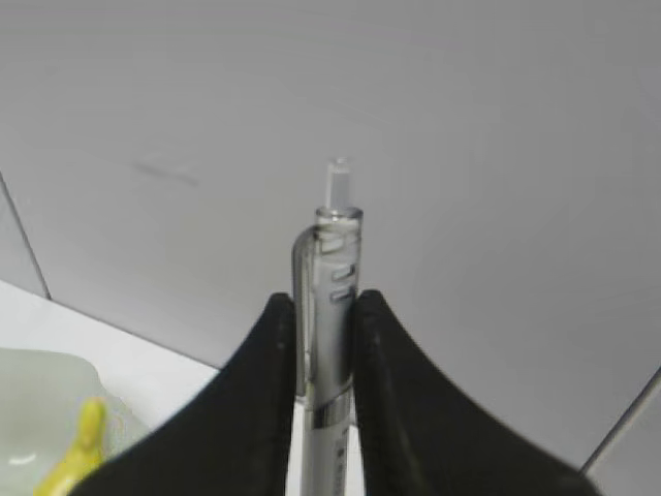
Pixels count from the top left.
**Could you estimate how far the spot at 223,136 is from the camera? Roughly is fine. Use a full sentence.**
From where the picture was taken, the spot at 223,136 is about 25 cm away.

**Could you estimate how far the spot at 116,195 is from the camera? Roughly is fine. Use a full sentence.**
From where the picture was taken, the spot at 116,195 is about 30 cm away.

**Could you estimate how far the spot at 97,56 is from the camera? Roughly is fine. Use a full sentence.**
From where the picture was taken, the spot at 97,56 is about 25 cm away.

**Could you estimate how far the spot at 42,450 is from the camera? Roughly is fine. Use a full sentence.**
From where the picture was taken, the spot at 42,450 is about 29 cm away.

